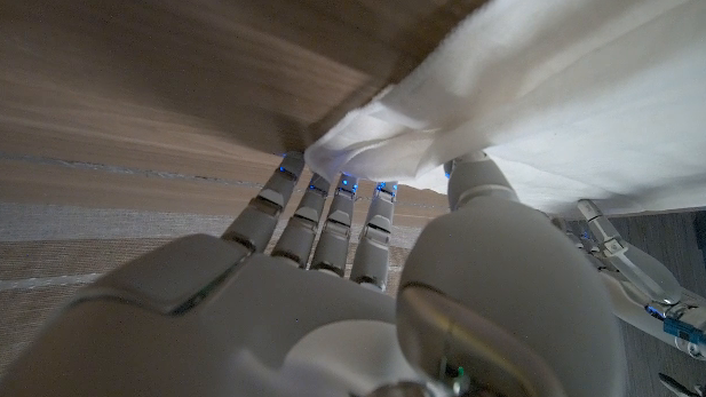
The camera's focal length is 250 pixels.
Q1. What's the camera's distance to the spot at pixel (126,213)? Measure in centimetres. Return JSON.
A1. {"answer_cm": 43.2}

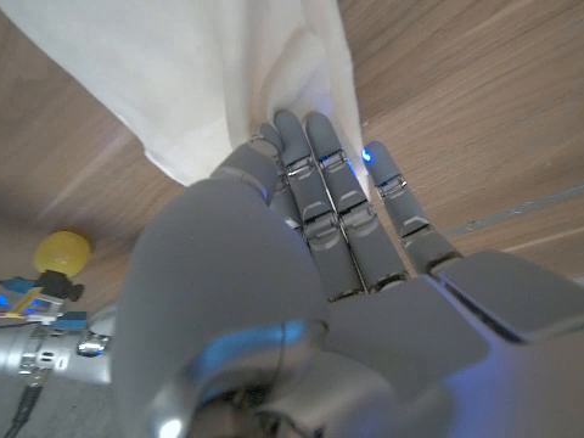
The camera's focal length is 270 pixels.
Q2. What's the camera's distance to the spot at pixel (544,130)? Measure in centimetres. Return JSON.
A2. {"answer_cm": 26.2}

